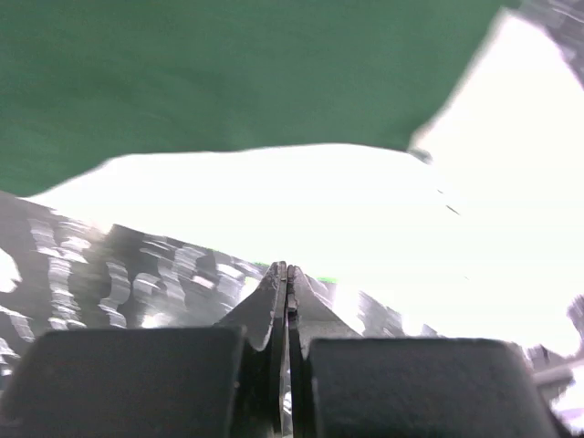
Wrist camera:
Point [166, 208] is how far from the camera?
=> 21.8cm
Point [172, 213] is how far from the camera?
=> 22.2cm
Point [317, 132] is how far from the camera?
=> 22.0cm
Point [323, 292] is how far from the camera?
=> 29.9cm
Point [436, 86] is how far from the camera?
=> 22.5cm
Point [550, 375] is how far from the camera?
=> 55.3cm
